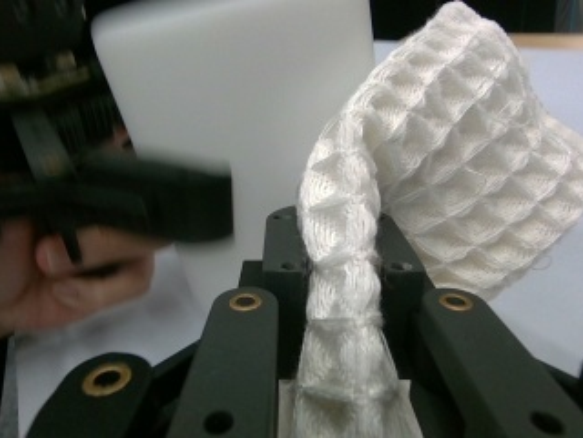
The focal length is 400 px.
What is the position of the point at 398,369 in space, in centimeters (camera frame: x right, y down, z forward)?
(2.2, 3.1, 8.1)

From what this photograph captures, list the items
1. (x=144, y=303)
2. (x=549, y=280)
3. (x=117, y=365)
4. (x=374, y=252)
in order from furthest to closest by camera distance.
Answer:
(x=144, y=303), (x=549, y=280), (x=374, y=252), (x=117, y=365)

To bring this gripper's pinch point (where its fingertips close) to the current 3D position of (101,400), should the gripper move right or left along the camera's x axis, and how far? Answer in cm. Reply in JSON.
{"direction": "left", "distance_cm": 3.5}

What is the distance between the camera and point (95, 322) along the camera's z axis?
256mm

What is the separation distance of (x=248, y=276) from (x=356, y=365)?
30 millimetres

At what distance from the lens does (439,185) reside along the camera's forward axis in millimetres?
114

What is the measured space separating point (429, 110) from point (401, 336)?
0.056 m

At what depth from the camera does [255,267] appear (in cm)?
8.8

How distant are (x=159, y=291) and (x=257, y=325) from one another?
0.708ft

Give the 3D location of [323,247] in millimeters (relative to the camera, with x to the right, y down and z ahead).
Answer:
(7, 6, 82)

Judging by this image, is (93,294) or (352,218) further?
(93,294)

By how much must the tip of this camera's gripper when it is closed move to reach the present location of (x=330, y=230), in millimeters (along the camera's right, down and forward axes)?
(-1, -4, -29)

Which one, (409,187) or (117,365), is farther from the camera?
(409,187)

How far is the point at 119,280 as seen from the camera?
0.606 feet

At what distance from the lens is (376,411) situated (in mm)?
67

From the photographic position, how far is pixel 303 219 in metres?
0.088

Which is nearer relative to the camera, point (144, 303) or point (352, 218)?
point (352, 218)

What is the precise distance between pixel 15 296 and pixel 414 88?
187 millimetres

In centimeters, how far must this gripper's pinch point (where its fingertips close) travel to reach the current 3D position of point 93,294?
12.7

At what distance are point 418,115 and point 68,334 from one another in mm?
255

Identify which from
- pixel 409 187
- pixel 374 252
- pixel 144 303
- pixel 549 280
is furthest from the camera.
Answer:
pixel 144 303

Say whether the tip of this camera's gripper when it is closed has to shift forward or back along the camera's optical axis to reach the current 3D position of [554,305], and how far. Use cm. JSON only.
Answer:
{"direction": "forward", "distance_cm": 5.9}

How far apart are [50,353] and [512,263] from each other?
261mm

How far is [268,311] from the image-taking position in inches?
2.73

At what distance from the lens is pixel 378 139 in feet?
0.311

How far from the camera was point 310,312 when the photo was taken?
77 millimetres

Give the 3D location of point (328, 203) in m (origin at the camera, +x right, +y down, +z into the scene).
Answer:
(0.008, -0.003, 0.085)
